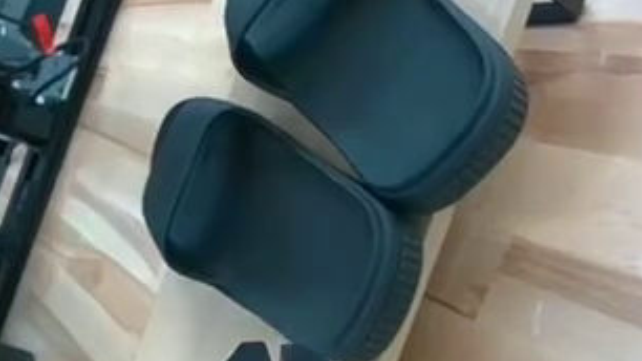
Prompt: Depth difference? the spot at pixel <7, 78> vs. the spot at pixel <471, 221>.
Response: 37.1 cm

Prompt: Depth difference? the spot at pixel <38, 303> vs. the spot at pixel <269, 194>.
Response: 33.8 cm

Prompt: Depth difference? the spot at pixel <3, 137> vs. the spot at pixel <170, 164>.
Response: 34.9 cm

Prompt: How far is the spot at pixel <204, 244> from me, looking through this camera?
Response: 36.1 cm

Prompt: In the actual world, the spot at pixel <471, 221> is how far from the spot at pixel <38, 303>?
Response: 51.8 cm

